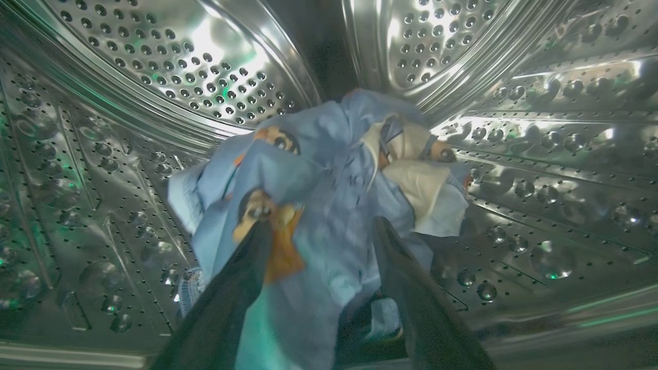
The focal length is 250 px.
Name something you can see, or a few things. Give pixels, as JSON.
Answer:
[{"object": "steel drum", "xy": [169, 67]}, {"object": "clothes", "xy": [334, 175]}]

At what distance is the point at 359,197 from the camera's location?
0.10m

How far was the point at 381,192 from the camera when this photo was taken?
99 mm

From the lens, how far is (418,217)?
97 mm
